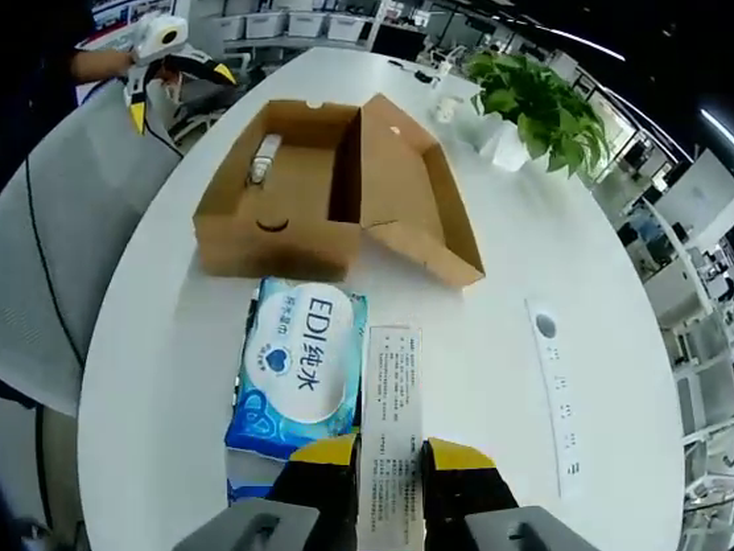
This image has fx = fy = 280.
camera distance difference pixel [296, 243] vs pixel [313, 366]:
6.5 centimeters
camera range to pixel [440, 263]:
27.3 centimeters
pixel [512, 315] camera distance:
33.8 centimeters
